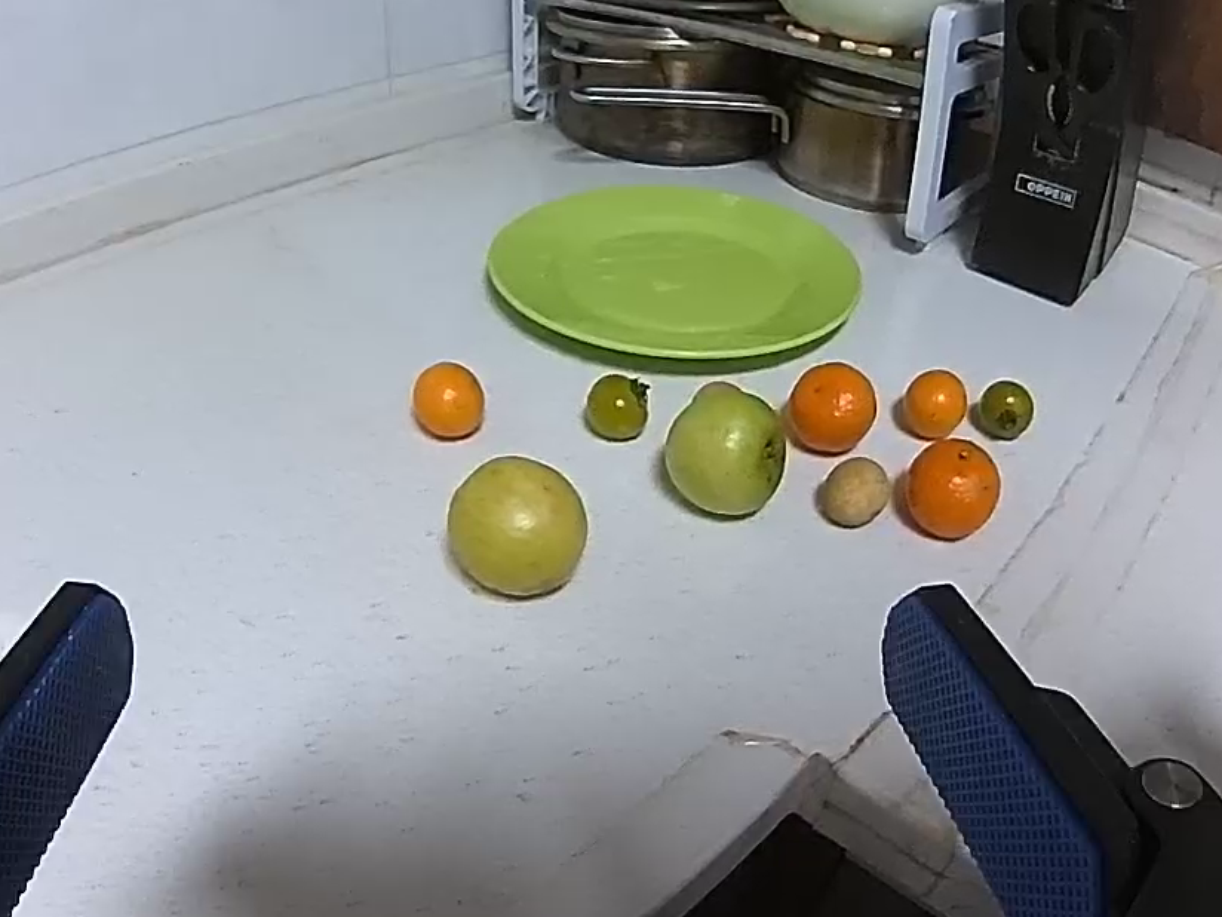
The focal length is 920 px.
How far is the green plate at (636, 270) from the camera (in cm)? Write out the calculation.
True size ≈ 21.7 cm
Edges: (488, 257), (859, 288)
Size in pixels = √((859 − 488)² + (288 − 257)²) = 372 px
Depth = focal length × true size ÷ size in pixels = 920 × 21.7 ÷ 372 = 53.7 cm
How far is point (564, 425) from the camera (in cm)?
42.3
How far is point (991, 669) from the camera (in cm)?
8.3
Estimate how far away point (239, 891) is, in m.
0.222
